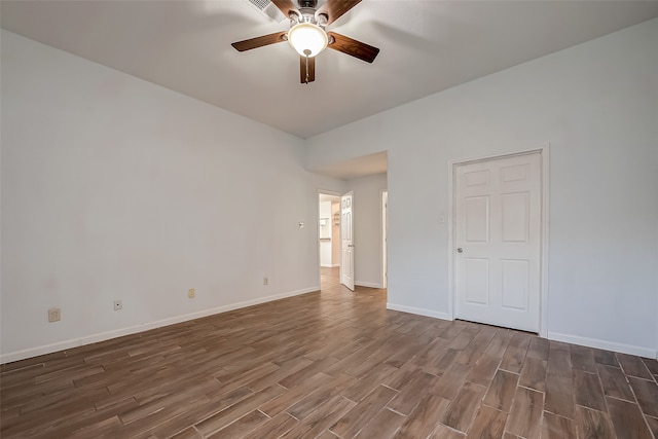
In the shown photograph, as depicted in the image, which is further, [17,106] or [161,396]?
[17,106]

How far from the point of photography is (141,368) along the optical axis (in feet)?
7.93

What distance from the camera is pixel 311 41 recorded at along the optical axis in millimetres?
2123

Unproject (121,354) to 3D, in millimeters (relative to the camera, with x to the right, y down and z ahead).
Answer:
(-2028, 1318, 2691)

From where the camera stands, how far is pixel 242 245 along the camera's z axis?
4367 millimetres

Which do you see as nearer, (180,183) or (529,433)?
(529,433)

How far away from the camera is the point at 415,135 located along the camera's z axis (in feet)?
12.9

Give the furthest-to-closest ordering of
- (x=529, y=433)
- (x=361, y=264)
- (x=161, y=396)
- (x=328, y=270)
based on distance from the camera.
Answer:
(x=328, y=270), (x=361, y=264), (x=161, y=396), (x=529, y=433)

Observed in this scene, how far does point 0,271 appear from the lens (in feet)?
8.19

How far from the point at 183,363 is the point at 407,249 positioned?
119 inches

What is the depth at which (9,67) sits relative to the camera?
258cm

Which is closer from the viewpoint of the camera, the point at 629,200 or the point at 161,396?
the point at 161,396

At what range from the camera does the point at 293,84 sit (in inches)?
136

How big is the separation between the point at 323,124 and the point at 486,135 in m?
2.54

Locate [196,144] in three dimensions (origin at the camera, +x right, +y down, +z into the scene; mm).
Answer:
(-1865, -1059, 3881)

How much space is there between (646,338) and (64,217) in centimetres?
573

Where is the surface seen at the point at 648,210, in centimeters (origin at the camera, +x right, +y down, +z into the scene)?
(293, -8, 252)

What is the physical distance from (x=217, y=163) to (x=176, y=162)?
58cm

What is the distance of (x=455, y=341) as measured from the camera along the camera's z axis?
2.94 meters

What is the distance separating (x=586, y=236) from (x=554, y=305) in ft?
2.58

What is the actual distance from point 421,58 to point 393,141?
1.32 metres

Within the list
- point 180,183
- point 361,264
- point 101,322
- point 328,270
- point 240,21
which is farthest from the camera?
point 328,270

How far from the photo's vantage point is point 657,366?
2.34 m
